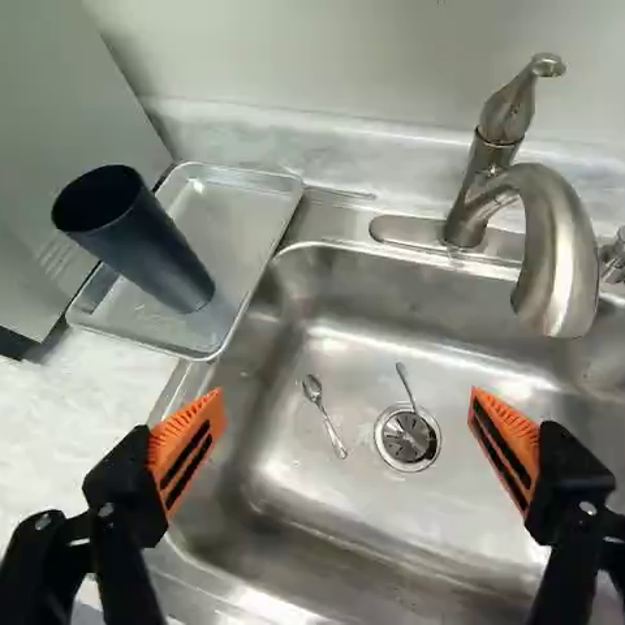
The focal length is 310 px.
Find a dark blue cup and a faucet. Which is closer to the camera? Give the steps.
Dark blue cup: pixel (143, 249), depth ≈ 30.8 cm
Faucet: pixel (554, 261), depth ≈ 19.3 cm
Compare the depths: 19.3 < 30.8
Closer to the camera: faucet
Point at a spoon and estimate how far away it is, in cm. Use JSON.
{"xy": [326, 414], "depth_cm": 56.3}
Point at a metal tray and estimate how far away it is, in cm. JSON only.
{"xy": [242, 210], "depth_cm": 50.2}
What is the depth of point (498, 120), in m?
0.287
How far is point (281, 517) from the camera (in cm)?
47.8
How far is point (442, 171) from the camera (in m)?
0.445
